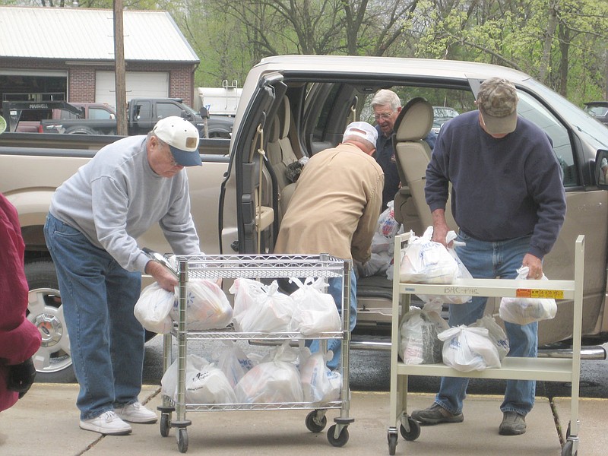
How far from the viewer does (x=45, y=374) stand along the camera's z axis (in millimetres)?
5844

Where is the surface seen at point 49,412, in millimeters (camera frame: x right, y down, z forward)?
(-1479, 1072, 5180)

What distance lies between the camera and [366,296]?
223 inches

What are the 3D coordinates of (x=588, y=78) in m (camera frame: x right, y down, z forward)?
(11.28, -5.92, 35.28)

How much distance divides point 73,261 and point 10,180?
1333mm

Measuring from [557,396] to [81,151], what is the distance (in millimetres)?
3534

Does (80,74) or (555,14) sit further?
(80,74)

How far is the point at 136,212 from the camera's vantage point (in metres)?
4.64

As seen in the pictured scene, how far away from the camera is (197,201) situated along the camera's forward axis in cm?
570

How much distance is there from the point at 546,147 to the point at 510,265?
0.66 m

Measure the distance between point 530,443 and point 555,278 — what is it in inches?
42.3

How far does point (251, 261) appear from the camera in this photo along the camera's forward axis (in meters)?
4.39

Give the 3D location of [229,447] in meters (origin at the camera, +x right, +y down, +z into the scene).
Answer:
(-0.38, 1.12, 4.56)

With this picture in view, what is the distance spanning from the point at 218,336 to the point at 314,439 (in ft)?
2.67

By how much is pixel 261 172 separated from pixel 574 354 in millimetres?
2177

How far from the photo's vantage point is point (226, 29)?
142 ft

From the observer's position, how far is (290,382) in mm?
4383

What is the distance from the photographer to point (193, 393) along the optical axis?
14.4 ft

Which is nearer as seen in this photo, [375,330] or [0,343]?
[0,343]

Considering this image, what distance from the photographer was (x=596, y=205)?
5293 mm

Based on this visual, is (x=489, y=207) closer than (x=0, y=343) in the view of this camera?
No

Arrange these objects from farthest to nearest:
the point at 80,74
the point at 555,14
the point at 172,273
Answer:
1. the point at 80,74
2. the point at 555,14
3. the point at 172,273

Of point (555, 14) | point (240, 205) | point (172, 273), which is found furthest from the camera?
point (555, 14)
